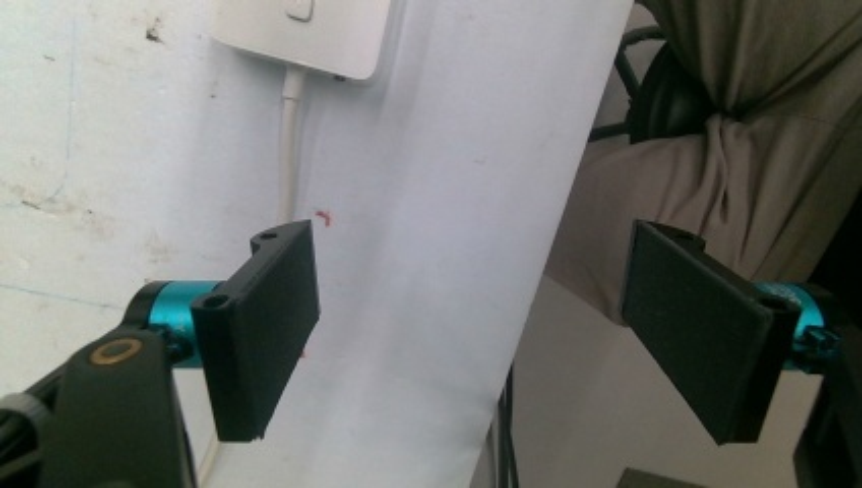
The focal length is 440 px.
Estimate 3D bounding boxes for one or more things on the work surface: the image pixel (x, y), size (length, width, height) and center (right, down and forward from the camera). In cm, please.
- white cable: [295, 76]; [8.8, 1.2, 1.6]; [-8.1, -5.5, 25.7] cm

